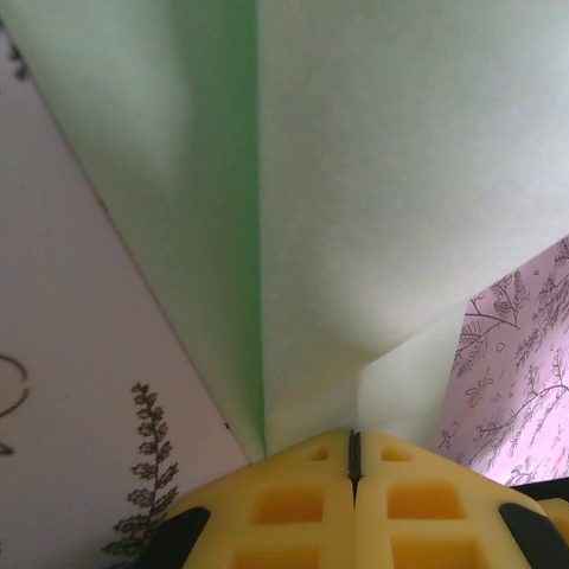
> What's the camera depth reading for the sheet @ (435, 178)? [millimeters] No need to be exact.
75 millimeters
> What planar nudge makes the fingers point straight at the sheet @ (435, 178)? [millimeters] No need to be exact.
right: 13 millimeters, then up: 55 millimeters
